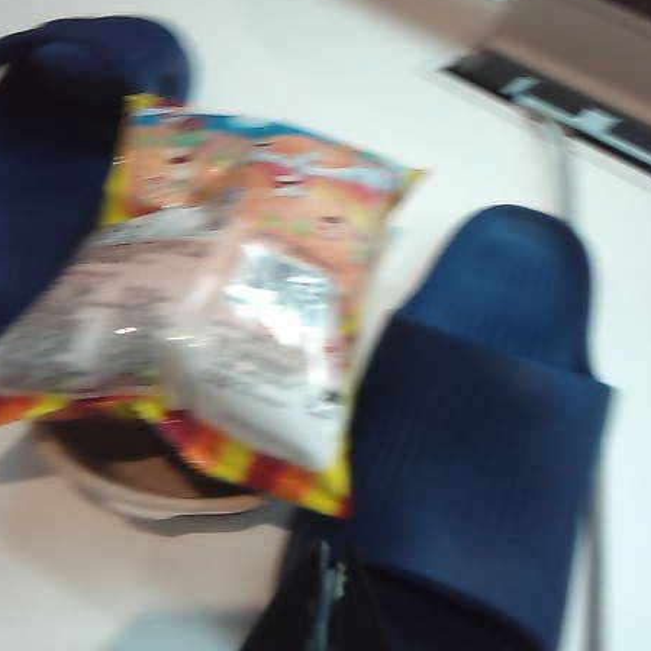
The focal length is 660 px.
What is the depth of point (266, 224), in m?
0.241
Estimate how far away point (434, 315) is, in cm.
32.1
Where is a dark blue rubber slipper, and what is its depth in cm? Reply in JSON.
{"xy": [482, 415], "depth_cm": 23.9}
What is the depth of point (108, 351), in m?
0.211
